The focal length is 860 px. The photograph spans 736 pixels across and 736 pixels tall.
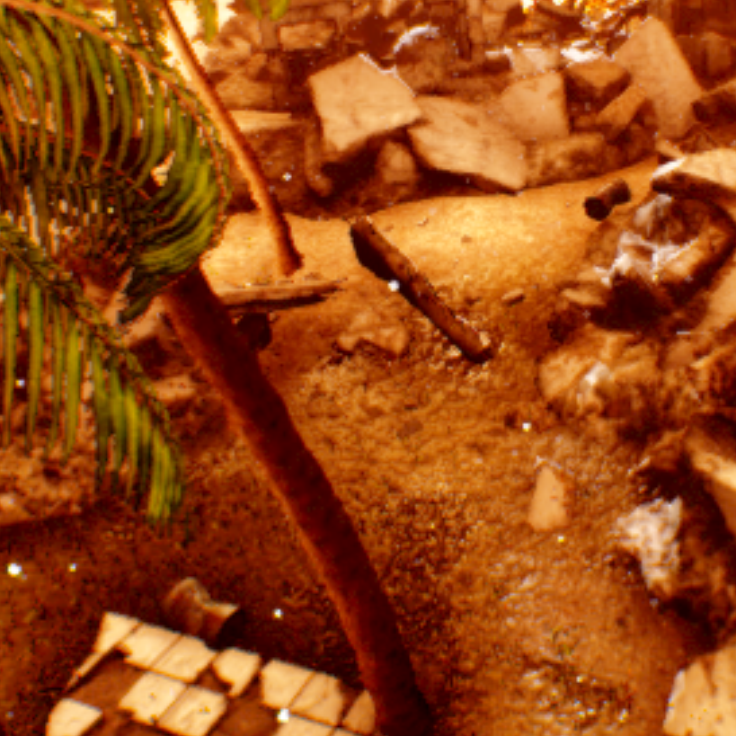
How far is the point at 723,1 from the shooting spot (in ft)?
65.1

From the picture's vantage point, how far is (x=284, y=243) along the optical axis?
628 inches

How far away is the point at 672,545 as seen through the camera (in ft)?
32.2

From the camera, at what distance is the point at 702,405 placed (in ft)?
32.5

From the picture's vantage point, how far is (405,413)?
12.9m

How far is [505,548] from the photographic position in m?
10.6

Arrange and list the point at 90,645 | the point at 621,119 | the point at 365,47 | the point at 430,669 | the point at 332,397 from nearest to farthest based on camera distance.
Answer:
1. the point at 430,669
2. the point at 90,645
3. the point at 332,397
4. the point at 621,119
5. the point at 365,47

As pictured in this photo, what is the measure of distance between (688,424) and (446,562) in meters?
3.29

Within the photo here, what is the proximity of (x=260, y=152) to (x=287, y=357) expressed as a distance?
22.1 ft

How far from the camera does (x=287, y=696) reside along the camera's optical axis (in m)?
9.47

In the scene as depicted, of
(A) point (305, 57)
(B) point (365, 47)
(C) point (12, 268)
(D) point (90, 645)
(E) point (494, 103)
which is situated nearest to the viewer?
(C) point (12, 268)

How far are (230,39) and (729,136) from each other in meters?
17.3

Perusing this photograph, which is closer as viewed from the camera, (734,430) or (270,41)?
(734,430)

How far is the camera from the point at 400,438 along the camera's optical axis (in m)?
12.4

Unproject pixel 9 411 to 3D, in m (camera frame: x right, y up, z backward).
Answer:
(-1.06, -0.09, -2.85)

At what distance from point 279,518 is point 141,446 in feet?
30.0

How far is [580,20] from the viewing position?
2353cm

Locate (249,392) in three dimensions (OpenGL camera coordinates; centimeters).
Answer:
(-75, -10, -607)

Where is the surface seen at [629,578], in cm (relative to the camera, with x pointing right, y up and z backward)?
(292, -221, -982)

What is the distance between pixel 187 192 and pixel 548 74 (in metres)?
17.3

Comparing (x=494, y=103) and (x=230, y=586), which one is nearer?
(x=230, y=586)

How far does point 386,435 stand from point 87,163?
8.43 m
